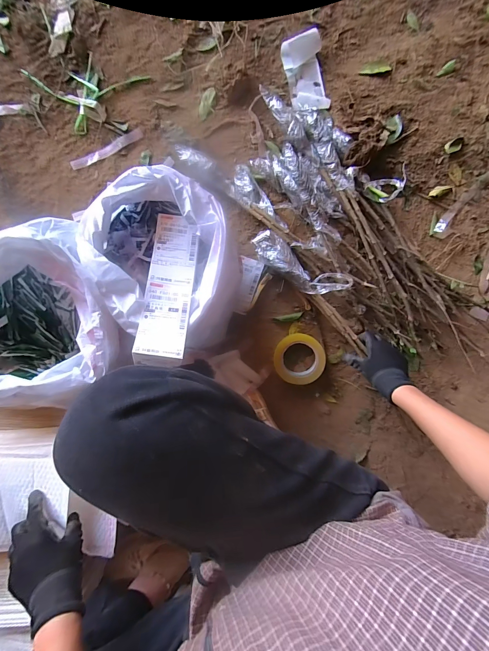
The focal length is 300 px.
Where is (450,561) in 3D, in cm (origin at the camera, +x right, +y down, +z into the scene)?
(15.9, 18.3, 22.9)

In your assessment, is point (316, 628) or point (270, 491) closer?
point (316, 628)

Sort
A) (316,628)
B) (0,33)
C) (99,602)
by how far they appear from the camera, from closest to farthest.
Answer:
(316,628)
(99,602)
(0,33)

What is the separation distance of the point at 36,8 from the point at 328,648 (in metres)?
1.121

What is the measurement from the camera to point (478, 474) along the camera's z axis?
39.4cm

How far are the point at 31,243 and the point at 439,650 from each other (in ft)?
1.939

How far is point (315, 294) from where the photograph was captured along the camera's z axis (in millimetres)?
641

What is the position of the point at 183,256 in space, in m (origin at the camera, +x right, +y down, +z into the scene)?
(-0.109, -0.122, 0.528)

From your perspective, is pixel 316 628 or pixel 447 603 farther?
pixel 316 628

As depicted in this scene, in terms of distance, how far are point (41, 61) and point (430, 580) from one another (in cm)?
104.3

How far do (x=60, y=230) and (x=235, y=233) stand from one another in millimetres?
346

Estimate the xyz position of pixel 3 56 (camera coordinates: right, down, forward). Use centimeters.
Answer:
(-52.3, -58.6, 64.6)

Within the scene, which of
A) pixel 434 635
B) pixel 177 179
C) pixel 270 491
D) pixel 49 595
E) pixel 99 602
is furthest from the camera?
pixel 99 602

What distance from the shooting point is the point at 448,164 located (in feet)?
2.132

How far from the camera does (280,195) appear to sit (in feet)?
2.233

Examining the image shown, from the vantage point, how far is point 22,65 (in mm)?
651

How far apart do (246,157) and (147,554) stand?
932mm

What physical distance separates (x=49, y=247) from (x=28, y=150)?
38.5 cm

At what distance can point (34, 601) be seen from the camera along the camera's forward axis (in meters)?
0.382

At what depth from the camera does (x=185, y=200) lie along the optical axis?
51.0 cm

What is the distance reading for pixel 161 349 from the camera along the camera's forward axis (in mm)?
466

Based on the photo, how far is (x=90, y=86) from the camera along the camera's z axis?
0.658 m

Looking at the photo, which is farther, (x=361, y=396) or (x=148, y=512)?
(x=361, y=396)
